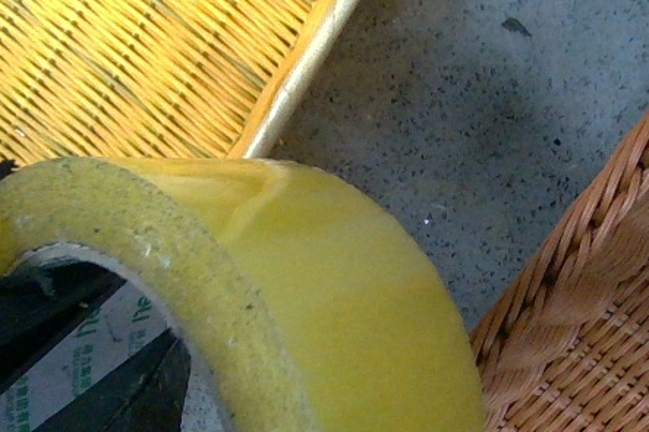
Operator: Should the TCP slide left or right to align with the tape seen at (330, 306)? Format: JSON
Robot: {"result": "left"}
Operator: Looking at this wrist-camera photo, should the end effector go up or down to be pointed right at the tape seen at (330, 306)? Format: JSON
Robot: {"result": "up"}
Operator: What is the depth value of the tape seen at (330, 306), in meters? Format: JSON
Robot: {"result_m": 0.087}
